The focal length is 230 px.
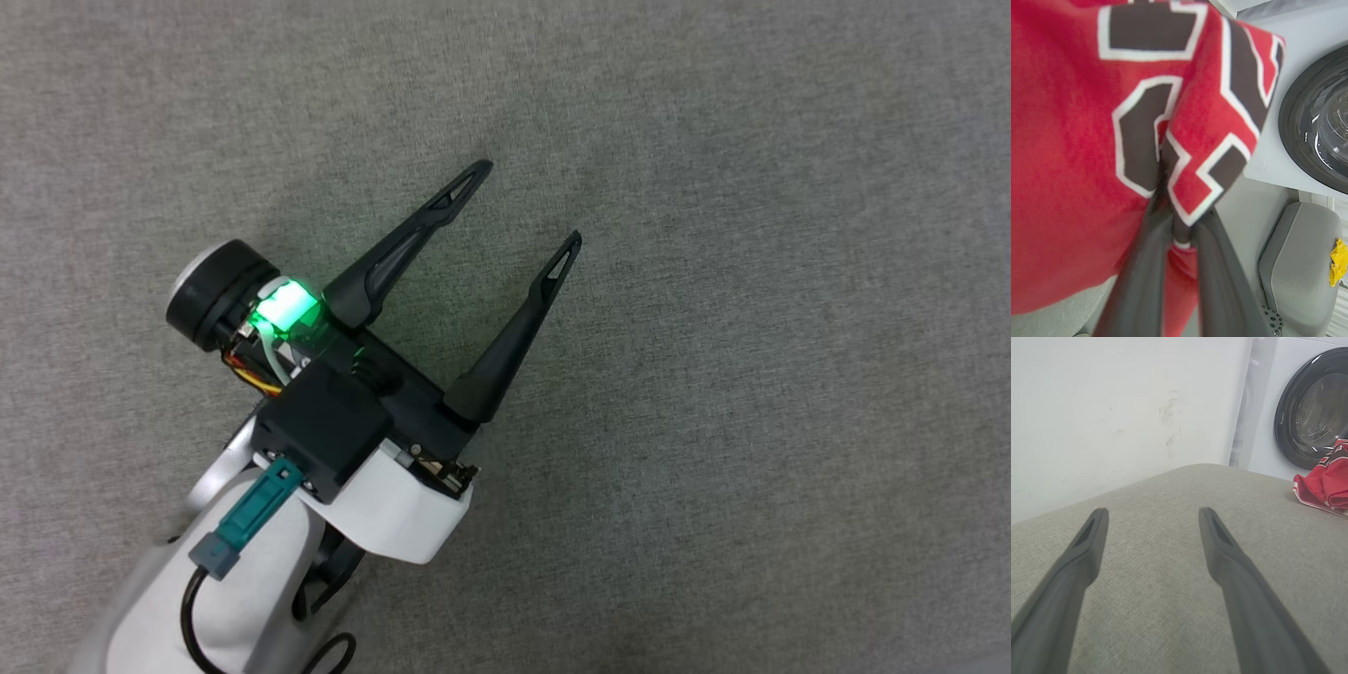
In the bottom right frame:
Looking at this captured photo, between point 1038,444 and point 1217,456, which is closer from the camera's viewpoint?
point 1038,444

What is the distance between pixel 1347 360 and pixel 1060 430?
1074mm

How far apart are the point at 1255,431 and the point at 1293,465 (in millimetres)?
236

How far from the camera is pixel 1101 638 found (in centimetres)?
14.7

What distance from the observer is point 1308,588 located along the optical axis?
8.29 inches

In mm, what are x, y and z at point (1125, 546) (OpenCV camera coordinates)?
(-56, 42, 236)

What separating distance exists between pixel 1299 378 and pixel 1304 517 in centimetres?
84.2

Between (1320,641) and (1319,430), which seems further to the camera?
(1319,430)

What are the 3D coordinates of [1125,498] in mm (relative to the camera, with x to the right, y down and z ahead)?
(-85, -13, 356)

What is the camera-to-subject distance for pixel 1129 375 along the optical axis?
52.8 cm

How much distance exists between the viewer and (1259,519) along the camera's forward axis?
316 mm

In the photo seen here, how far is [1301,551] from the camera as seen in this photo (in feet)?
0.851

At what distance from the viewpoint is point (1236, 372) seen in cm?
92.0

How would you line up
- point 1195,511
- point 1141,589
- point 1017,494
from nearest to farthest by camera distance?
point 1141,589, point 1195,511, point 1017,494

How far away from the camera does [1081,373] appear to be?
43.4 cm

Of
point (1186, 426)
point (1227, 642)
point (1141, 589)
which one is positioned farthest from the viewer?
point (1186, 426)

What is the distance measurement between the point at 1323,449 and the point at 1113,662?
1.173 metres

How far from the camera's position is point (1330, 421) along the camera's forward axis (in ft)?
3.313

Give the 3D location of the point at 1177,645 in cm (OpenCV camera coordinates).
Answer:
(-0.1, 9.0, 15.0)

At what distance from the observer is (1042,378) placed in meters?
0.379

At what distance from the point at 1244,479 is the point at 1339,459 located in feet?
0.520

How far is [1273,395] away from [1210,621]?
105.5 centimetres

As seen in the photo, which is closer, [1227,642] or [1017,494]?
[1227,642]
